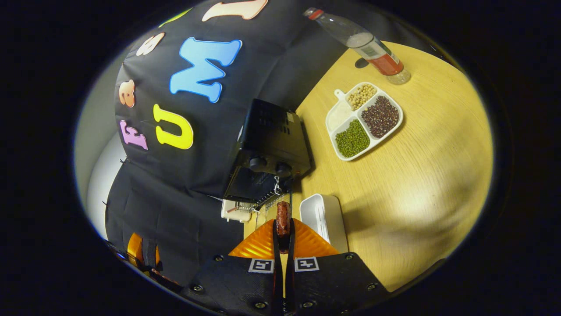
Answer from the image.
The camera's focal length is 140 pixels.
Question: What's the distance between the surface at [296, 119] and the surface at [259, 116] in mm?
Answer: around 135 mm

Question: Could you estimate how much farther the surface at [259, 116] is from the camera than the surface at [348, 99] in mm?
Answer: around 94 mm

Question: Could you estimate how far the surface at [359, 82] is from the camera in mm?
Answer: around 233 mm

